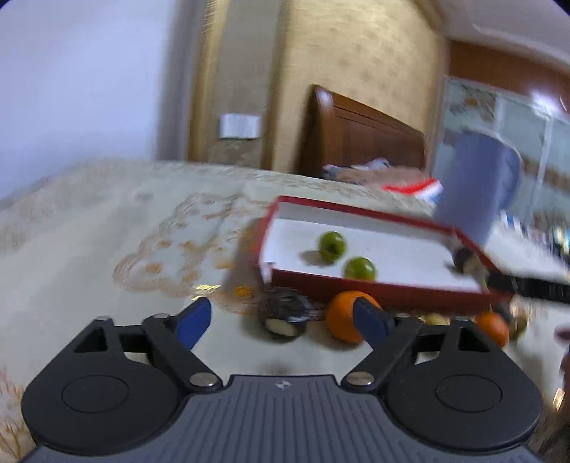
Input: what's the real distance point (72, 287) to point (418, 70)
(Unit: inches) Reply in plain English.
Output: The segment joining point (72, 287) and point (418, 70) has a length of 113.4 in.
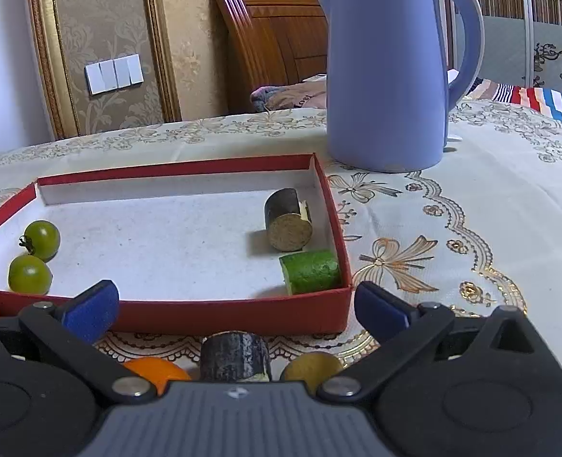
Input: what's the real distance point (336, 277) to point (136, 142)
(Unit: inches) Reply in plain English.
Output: The segment joining point (336, 277) and point (136, 142) has a length of 18.3 in.
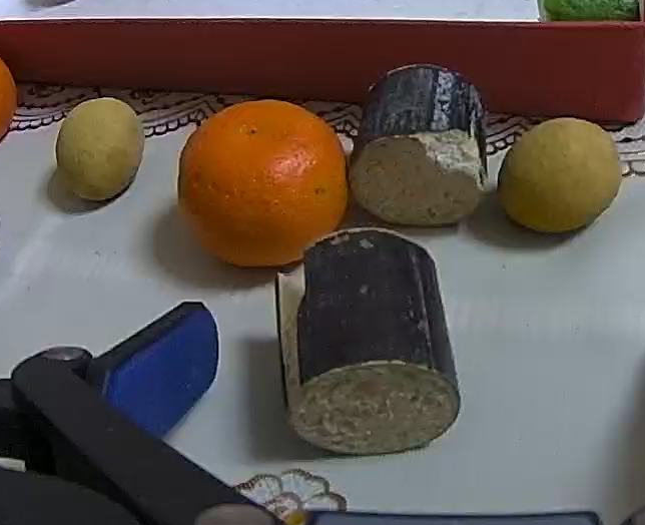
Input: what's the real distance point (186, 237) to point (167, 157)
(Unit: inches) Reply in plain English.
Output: The segment joining point (186, 237) and point (167, 157) has a length of 1.6 in.
